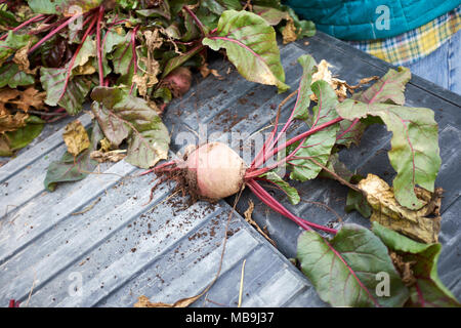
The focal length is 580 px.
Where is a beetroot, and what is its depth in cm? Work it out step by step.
Position in the image: (215, 171)
Opposite edges: (186, 159), (243, 182)
Size in the image = √((243 − 186)² + (182 − 159)²) = 61 px
Actual size ≈ 8.3 cm
Distance from the camera = focal length × actual size / size in the image = 580 × 8.3 / 61 = 78.9 cm
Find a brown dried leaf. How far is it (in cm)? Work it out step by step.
Position in the image: (402, 213)
Opposite edges: (358, 186), (439, 229)
Size in the image = √((439 − 358)² + (229 − 186)²) = 92 px
Actual size ≈ 11.6 cm
Distance from the camera = focal length × actual size / size in the image = 580 × 11.6 / 92 = 73.1 cm
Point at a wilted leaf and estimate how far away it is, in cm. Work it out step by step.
Position in the image: (405, 135)
Opposite edges: (377, 82), (422, 205)
Size in the image = √((422 − 377)² + (205 − 82)²) = 131 px
Actual size ≈ 16.1 cm
Distance from the camera = focal length × actual size / size in the image = 580 × 16.1 / 131 = 71.3 cm
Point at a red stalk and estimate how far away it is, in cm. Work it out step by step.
Position in the image: (283, 209)
Opposite edges: (246, 185), (334, 234)
Size in the image = √((334 − 246)² + (234 − 185)²) = 101 px
Actual size ≈ 13.6 cm
Distance from the camera = focal length × actual size / size in the image = 580 × 13.6 / 101 = 78.1 cm
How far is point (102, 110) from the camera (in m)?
0.866
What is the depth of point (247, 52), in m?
0.859
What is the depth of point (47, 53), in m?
0.940
